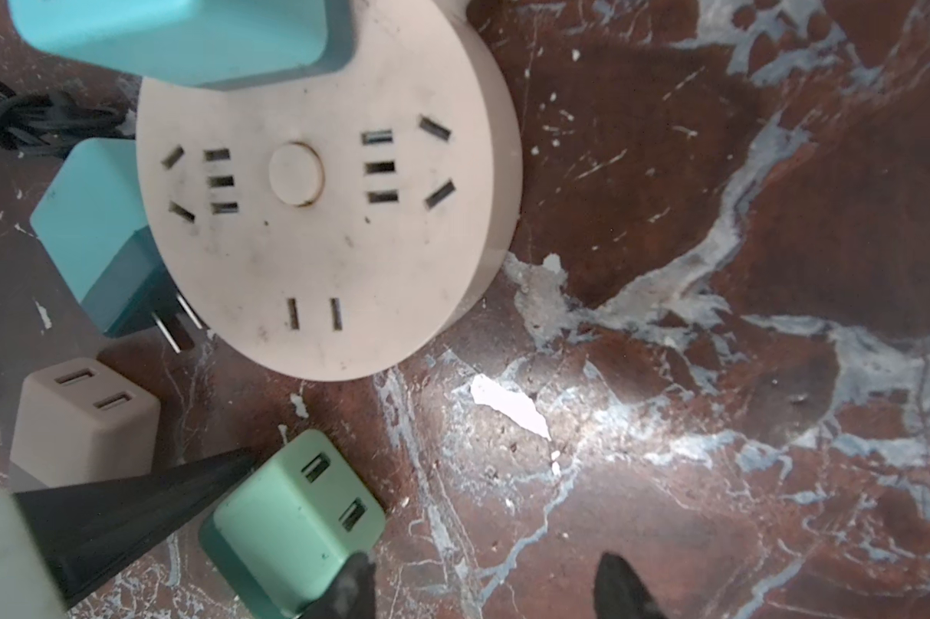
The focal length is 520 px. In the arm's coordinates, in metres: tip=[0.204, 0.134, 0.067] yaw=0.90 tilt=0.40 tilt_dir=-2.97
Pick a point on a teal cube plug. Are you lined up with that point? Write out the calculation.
Teal cube plug: pixel (300, 516)
Spot straight below the gripper: (547, 424)
Gap right in the image ≈ -0.068 m
Gap up in the image ≈ -0.026 m
Image right, in the arm's axes = (cos(yaw), sin(yaw)) = (cos(0.90), sin(0.90)) = (0.622, 0.783)
Image up, in the arm's axes = (-sin(yaw), cos(yaw)) = (-0.783, 0.622)
Move = gap right × image right + gap up × image up = -0.068 × (0.622, 0.783) + (-0.026) × (-0.783, 0.622) = (-0.022, -0.069) m
Target = tip + move = (0.204, 0.134) + (-0.022, -0.069) = (0.182, 0.065) m
Length of the move = √((-0.022)² + (-0.069)²) = 0.072 m
Lined up (within 0.02 m)? 0.072 ≥ 0.02, so no
